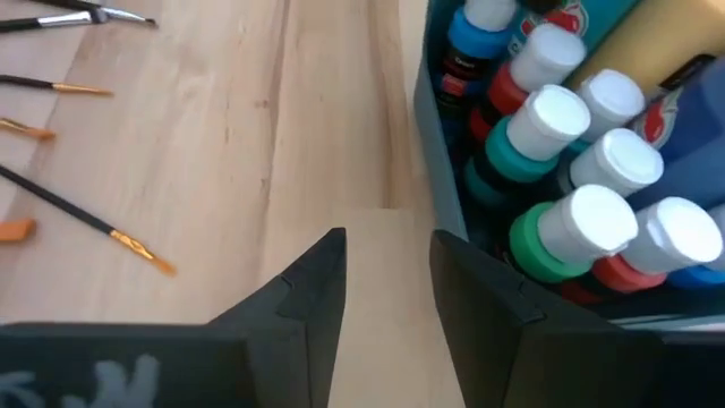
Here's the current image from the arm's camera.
Prompt: Sideways move to line up with the white cap at pixel (587, 226), please. (in centimeters)
Response: Right 7 centimeters.

Prompt: What do the fingertips have to move, sideways, up/down and forward/back, to reach the dark brush handle at pixel (20, 24), in centimeters?
Response: Left 24 centimeters, up 8 centimeters, forward 18 centimeters.

Prompt: Guess how far the white cap at pixel (587, 226) is from the lens. (in centimeters)
Response: 13 centimeters.

